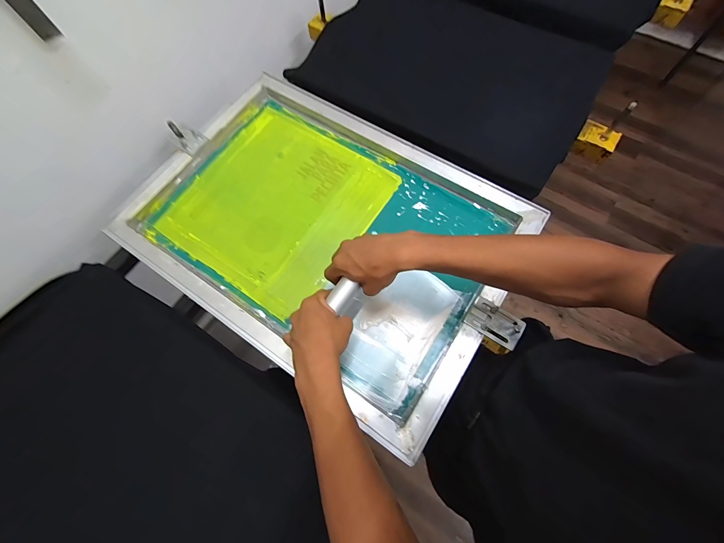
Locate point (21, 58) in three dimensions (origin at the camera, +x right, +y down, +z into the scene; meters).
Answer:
(-0.578, -0.362, 0.523)

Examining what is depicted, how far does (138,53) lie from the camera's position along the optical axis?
0.882 meters

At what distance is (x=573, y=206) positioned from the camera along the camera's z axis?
5.062 feet

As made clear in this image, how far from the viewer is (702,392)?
0.703 feet

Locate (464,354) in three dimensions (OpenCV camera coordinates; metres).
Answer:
(0.155, 0.125, 0.466)

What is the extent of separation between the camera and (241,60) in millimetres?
999

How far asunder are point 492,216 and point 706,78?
2.437 m

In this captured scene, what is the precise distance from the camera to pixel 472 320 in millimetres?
483

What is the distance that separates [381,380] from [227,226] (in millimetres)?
395

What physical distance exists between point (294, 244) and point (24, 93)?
1.767 feet

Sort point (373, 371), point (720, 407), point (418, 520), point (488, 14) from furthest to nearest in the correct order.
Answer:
1. point (418, 520)
2. point (488, 14)
3. point (373, 371)
4. point (720, 407)

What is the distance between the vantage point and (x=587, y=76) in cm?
80.2

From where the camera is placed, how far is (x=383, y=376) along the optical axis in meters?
0.482

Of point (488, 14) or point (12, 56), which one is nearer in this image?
point (12, 56)

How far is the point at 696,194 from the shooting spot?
154.1cm

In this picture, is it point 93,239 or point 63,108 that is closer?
point 63,108

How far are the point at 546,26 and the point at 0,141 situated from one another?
1154 mm

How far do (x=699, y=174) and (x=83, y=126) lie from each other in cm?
248.8

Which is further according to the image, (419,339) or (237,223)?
(237,223)

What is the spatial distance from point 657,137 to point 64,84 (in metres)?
2.438

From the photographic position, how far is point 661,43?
1.794 meters

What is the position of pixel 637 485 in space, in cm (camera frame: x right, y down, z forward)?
(21.0, 16.3, 23.5)

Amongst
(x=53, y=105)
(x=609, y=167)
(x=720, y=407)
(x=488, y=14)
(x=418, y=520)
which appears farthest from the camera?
(x=609, y=167)
